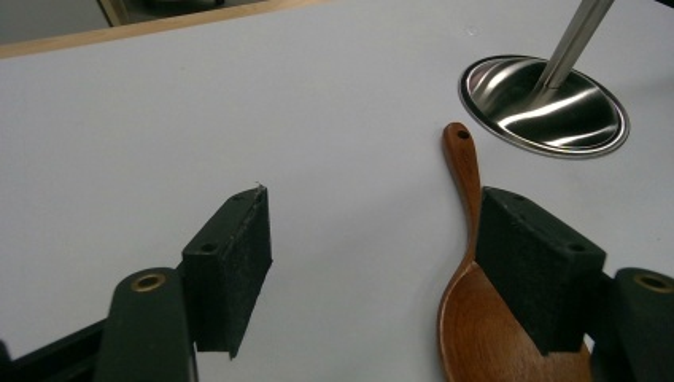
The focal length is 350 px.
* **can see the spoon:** 1
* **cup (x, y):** Not in the image
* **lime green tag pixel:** Not in frame
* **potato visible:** 0
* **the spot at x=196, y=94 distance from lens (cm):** 30.7
